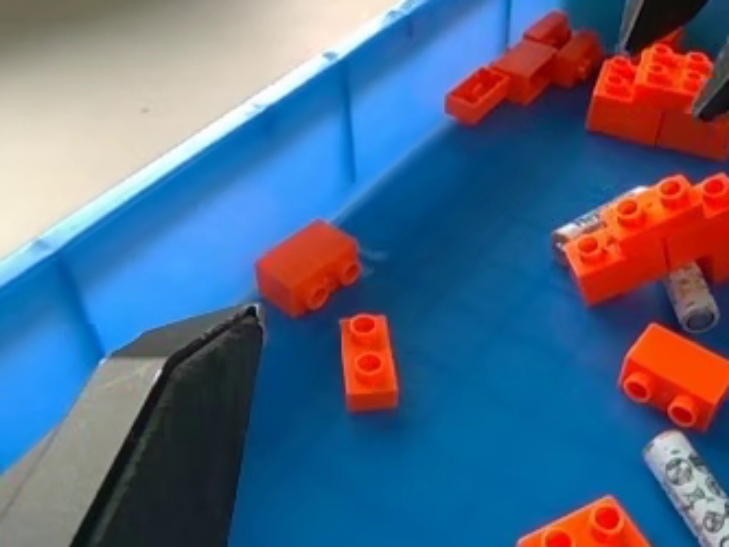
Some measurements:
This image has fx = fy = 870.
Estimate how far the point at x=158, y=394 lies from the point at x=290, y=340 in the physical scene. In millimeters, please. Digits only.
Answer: 195
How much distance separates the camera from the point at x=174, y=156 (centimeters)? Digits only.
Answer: 24.6
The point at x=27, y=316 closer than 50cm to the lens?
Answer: Yes
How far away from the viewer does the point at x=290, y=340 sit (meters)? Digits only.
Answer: 0.270
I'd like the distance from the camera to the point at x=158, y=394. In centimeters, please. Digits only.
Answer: 7.6
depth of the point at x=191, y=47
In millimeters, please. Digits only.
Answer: 407
